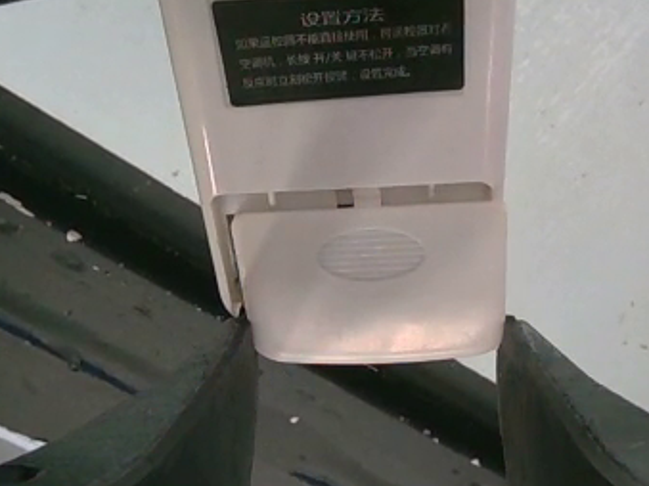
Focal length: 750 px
Tell me which of the point at (123, 251) and the point at (297, 278) sits nearer to the lens.
The closer one is the point at (297, 278).
Answer this for the image: the point at (341, 171) closer to the camera than the point at (79, 368)?
yes
Please estimate how far the point at (123, 251) lies from the point at (268, 469).
Somewhere around 13.4 centimetres.
